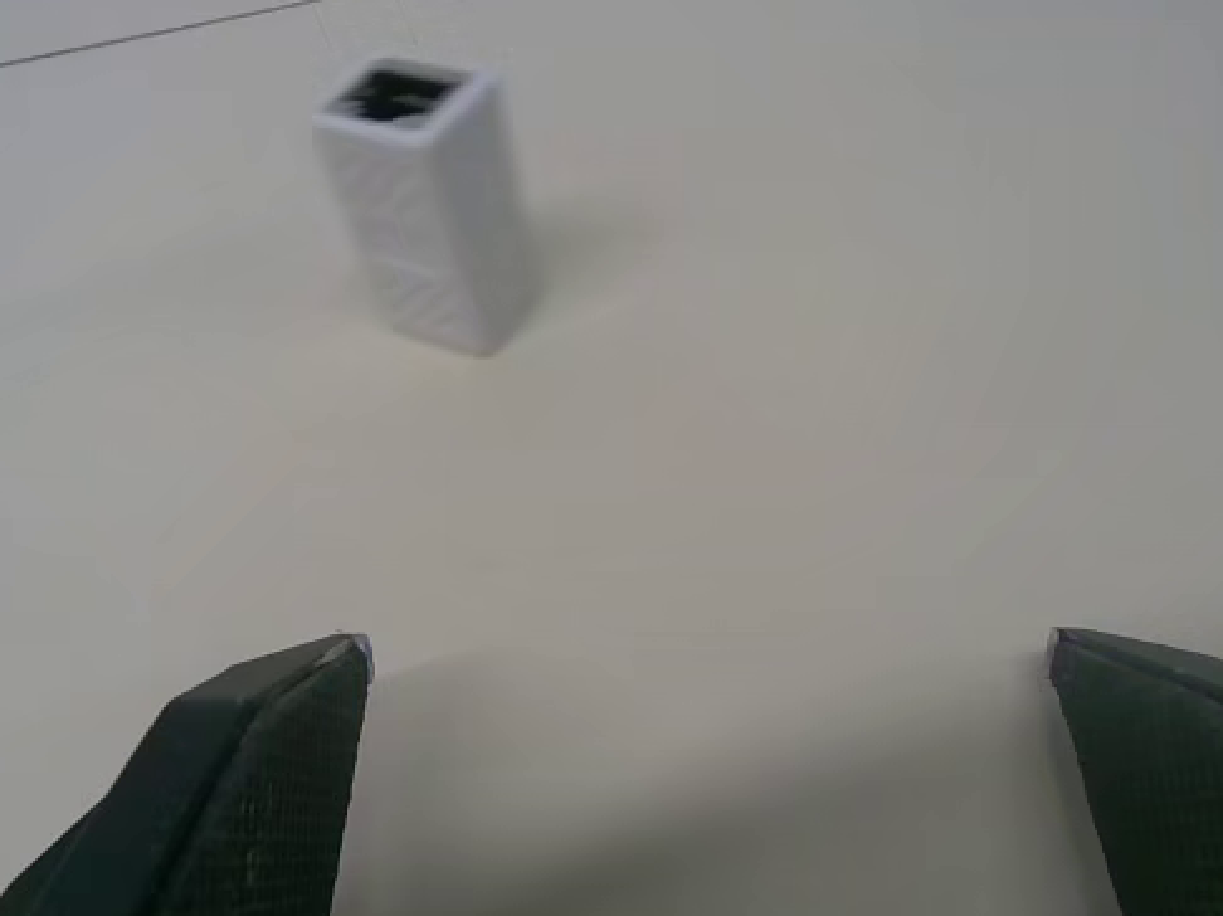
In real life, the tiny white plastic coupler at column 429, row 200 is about 1.4 inches long.
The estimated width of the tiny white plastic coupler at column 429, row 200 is 0.9 inches.
